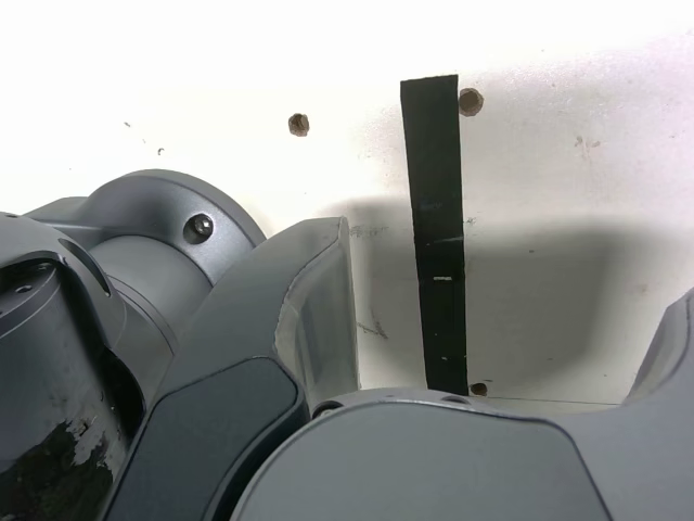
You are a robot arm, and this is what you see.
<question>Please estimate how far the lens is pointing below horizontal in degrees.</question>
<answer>About 59 deg</answer>
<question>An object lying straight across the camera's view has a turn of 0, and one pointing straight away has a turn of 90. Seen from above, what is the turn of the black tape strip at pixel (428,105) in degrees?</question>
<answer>About 81 deg</answer>
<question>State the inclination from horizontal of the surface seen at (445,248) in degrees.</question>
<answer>About 0 deg</answer>
